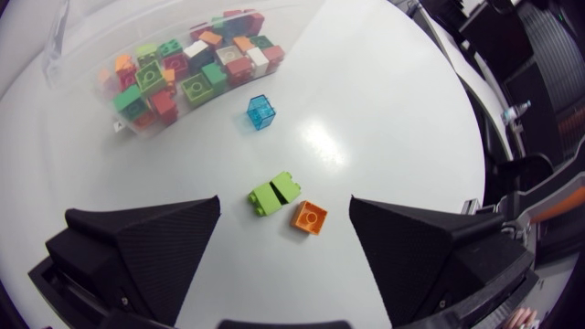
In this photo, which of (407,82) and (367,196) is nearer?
(367,196)

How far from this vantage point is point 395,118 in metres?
0.35

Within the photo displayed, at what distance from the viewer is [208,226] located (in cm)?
9.2

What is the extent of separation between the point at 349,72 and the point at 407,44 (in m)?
0.34

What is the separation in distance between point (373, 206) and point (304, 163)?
7.40 inches

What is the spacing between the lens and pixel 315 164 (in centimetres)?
27.4

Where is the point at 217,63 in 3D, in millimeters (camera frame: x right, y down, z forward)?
(-68, -87, 190)

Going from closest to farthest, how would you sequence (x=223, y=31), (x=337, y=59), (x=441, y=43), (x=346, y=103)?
(x=223, y=31), (x=346, y=103), (x=337, y=59), (x=441, y=43)

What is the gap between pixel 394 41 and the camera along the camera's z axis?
471mm

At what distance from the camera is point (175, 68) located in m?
0.15

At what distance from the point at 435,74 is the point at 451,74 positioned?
0.18 meters

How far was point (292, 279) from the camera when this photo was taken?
0.706 feet

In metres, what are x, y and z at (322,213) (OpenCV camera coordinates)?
(0.046, 0.077, 0.236)

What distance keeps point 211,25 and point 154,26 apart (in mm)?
176

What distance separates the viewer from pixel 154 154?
0.22m

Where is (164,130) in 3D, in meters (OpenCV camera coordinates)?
(-0.151, -0.024, 0.232)

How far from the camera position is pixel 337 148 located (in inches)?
11.49

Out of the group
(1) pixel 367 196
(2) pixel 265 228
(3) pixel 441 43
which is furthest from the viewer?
(3) pixel 441 43

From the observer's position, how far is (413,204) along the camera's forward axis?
0.30 meters

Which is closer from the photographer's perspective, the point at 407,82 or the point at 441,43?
the point at 407,82

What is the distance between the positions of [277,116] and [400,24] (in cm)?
63.7

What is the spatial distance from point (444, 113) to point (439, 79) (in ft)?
0.51

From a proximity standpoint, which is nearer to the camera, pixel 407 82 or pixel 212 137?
pixel 212 137
